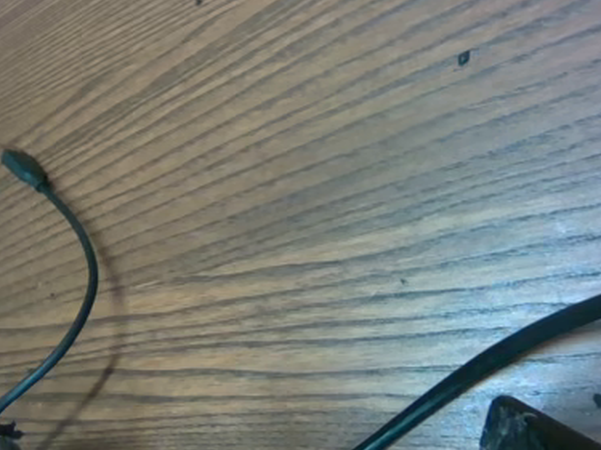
In terms of distance from the camera, does the spot at pixel (598,175) exceed the spot at pixel (220,133)? (yes/no)
no
Who's farther from the camera here, the spot at pixel (169,74) or the spot at pixel (273,273)?
the spot at pixel (169,74)
I want to know how far the spot at pixel (56,28) is from the camera.
0.293 metres
Determine whether the spot at pixel (447,120) is located at a distance greater than 0.31 metres from the camera. (yes/no)
no
